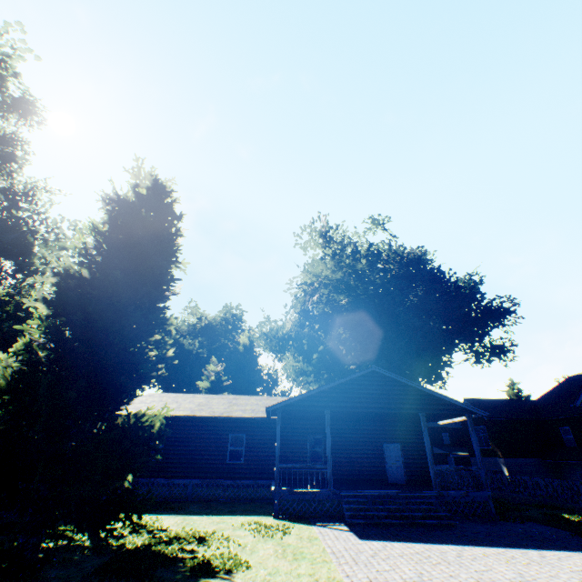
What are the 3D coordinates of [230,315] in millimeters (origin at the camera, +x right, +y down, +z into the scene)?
(-15833, 6309, 76188)

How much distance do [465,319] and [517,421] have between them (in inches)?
460

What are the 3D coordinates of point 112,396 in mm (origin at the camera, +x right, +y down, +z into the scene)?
(-5263, 3093, 8570)

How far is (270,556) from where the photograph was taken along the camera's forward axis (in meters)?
8.04

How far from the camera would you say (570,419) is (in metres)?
26.1

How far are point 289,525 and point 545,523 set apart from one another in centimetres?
1145

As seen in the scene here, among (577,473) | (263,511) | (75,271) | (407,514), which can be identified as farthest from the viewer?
(577,473)

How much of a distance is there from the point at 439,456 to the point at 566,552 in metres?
46.1

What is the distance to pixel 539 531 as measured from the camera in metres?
11.4

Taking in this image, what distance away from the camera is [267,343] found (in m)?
34.9

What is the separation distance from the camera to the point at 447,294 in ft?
120

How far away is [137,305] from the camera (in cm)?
1009

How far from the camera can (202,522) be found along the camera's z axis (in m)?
11.9

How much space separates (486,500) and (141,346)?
55.1ft

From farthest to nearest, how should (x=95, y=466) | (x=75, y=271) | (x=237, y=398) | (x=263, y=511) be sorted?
1. (x=237, y=398)
2. (x=263, y=511)
3. (x=75, y=271)
4. (x=95, y=466)

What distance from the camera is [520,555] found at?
8.54 m

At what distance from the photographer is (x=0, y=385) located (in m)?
6.77

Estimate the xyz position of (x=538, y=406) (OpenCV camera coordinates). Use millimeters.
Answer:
(26199, 12258, 30766)

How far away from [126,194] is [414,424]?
69.2 ft

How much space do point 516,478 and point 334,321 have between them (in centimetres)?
1938

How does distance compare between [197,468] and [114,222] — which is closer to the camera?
[114,222]

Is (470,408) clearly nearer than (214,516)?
No

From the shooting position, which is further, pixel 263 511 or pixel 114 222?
pixel 263 511
